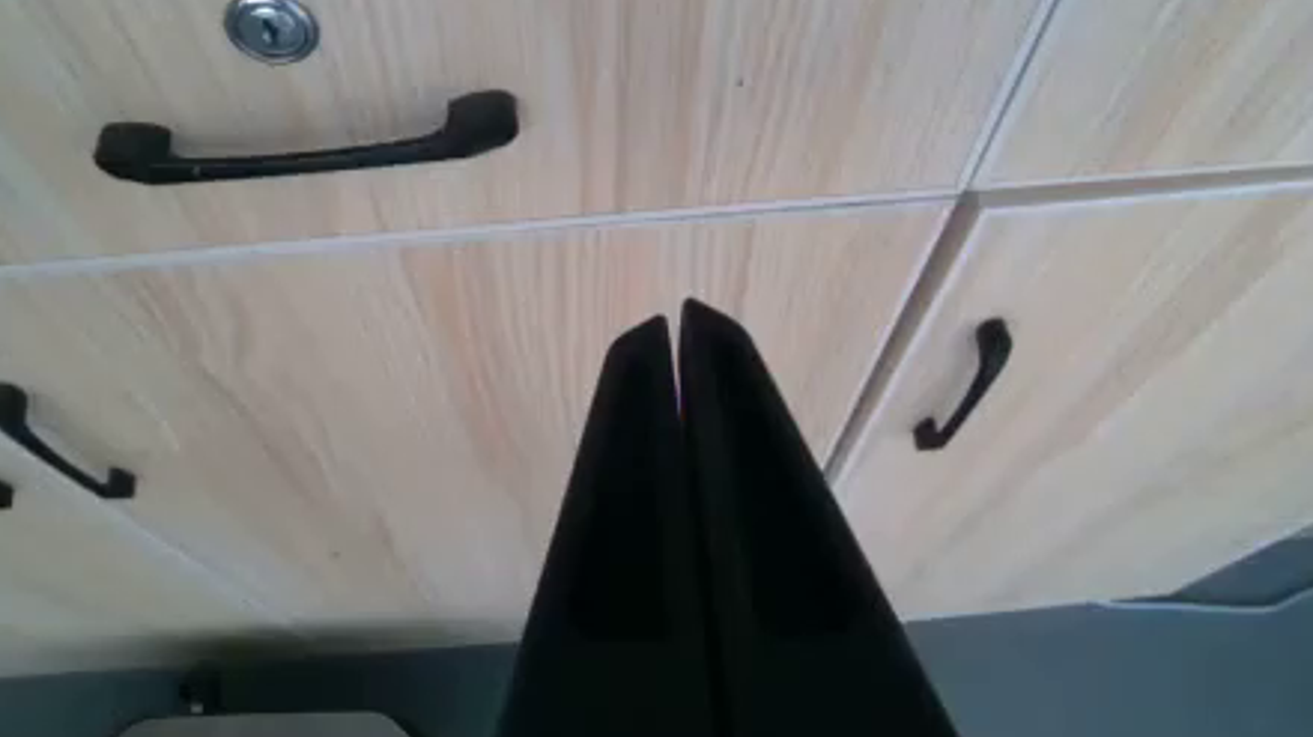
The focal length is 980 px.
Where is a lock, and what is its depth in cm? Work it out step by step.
Position in the image: (276, 28)
Opposite edges: (225, 28), (317, 28)
Apparent size = 317 - 225 = 92 px
Actual size ≈ 2.4 cm
Distance = focal length · actual size / apparent size = 980 · 2.4 / 92 = 25.6 cm
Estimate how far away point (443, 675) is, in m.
0.972
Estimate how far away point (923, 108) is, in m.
0.320
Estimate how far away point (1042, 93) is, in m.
0.320
